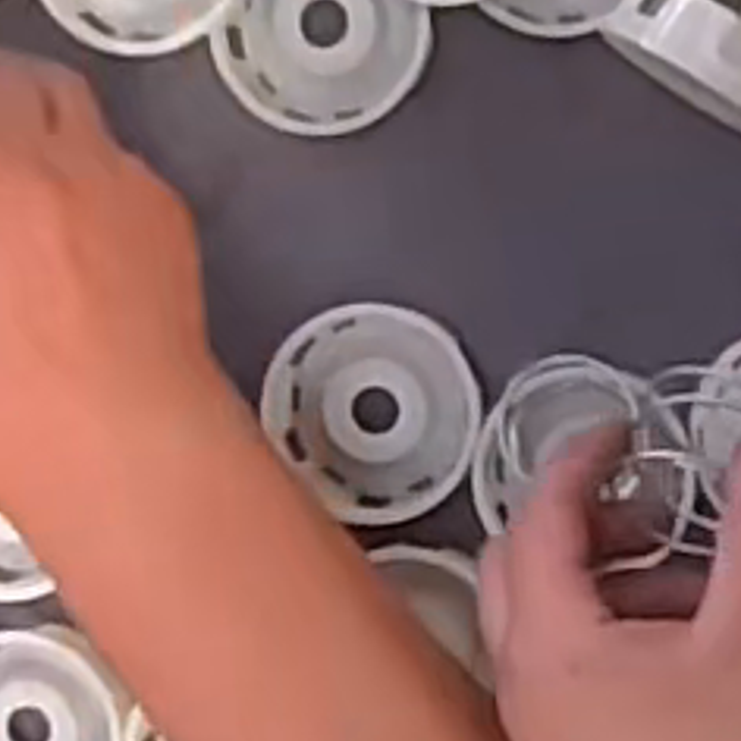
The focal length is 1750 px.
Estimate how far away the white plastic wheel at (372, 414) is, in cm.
50.7
